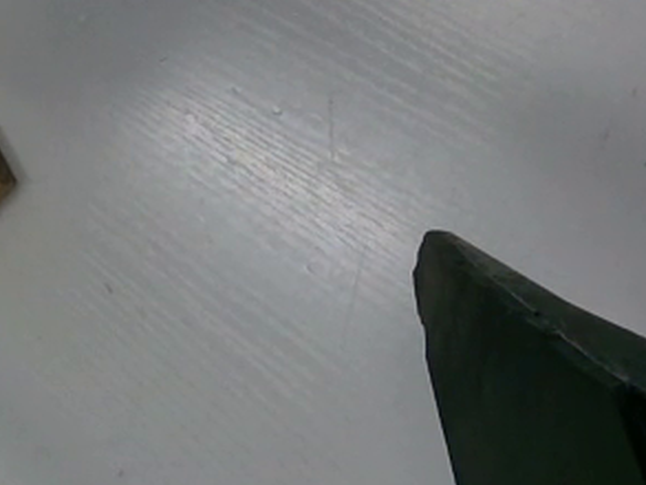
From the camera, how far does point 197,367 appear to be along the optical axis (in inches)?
11.84

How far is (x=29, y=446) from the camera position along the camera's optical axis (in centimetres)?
34.1

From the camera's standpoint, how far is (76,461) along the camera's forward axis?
332 mm

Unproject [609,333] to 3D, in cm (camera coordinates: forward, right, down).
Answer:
(10.4, 3.2, 1.0)

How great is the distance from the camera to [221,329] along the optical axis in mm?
294

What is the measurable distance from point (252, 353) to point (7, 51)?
152mm

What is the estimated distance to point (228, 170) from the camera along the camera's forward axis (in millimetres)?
285

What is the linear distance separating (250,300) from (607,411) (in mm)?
209

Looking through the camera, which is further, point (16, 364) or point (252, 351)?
point (16, 364)

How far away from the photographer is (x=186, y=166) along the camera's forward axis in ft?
0.957

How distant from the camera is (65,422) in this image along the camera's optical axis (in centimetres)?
33.1

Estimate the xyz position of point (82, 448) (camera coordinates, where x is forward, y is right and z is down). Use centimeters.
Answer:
(32.9, -9.1, 7.8)

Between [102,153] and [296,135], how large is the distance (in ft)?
0.260

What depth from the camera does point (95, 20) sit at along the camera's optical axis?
0.301m

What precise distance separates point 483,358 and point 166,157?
197 mm

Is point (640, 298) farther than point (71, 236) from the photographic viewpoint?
No

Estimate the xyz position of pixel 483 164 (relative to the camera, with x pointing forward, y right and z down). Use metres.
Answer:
(0.248, 0.044, -0.022)

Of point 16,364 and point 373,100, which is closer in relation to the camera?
point 373,100

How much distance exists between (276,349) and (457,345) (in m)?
0.161

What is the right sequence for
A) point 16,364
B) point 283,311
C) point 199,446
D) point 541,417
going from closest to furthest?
point 541,417 → point 283,311 → point 199,446 → point 16,364

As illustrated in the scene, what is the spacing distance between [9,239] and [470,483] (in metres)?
0.253

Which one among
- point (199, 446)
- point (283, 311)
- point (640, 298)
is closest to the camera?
point (640, 298)

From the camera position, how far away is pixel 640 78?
0.749 feet
